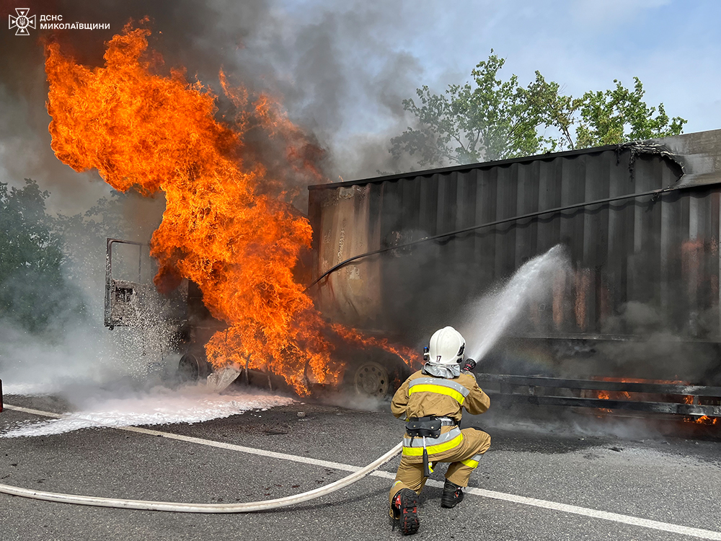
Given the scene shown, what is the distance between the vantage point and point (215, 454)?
16.8ft

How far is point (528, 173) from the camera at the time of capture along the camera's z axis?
6973 millimetres

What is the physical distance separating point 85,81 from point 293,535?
26.3 ft

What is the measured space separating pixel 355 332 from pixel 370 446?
2.72 meters

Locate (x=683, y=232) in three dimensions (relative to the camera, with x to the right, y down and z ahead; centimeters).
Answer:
(377, -44, 606)

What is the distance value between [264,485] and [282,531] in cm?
96

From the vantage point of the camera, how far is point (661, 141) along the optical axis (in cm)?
624

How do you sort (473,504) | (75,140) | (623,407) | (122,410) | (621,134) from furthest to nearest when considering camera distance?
(621,134), (75,140), (122,410), (623,407), (473,504)

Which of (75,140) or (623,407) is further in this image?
(75,140)

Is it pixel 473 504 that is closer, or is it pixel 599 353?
pixel 473 504

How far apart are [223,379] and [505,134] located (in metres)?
22.6

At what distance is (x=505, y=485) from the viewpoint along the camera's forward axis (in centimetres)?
425

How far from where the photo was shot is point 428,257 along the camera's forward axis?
7582mm

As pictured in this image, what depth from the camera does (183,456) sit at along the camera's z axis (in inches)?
199

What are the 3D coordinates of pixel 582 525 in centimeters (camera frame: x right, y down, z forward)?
(148, 170, 346)

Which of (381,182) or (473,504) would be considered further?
(381,182)

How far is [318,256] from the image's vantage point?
8.62m

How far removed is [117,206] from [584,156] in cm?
2190

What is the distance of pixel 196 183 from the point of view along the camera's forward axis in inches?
337

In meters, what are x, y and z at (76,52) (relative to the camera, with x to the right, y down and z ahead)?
(-4.61, -3.54, 8.43)

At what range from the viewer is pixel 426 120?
27938 mm

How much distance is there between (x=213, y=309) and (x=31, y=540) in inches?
242

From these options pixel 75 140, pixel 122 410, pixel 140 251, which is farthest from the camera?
pixel 140 251
